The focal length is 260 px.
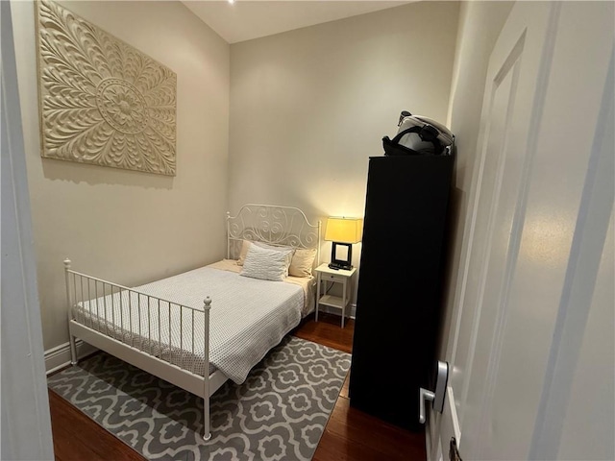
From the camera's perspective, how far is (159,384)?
1.98 m

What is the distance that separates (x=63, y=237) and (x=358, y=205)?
2.77 meters

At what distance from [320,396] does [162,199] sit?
2.49 m

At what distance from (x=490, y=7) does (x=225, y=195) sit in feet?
11.0

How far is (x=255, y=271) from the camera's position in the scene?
9.92 feet

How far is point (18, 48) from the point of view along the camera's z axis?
174 centimetres

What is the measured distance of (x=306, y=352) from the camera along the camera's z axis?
97.6 inches

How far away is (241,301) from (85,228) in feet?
4.81

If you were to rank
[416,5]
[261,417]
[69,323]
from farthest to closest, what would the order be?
[416,5] → [69,323] → [261,417]

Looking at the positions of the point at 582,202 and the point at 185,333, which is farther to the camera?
the point at 185,333

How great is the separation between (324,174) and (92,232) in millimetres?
2405

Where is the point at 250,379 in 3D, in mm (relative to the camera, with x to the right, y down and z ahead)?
(-462, 1207, 2082)

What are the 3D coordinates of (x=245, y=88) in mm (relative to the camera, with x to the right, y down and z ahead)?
(-849, -1942, 3531)

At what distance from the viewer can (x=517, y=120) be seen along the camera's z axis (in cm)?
48

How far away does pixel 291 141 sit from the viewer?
3.34m

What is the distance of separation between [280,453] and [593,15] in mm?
2025

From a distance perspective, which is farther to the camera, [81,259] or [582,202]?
[81,259]

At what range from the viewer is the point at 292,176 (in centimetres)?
338

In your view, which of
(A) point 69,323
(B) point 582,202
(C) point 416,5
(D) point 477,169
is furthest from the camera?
(C) point 416,5

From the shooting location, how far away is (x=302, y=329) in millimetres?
2938

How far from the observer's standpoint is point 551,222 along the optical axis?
0.31 metres

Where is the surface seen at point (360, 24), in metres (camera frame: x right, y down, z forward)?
(0.59, -2.29, 2.87)

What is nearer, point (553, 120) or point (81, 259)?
point (553, 120)
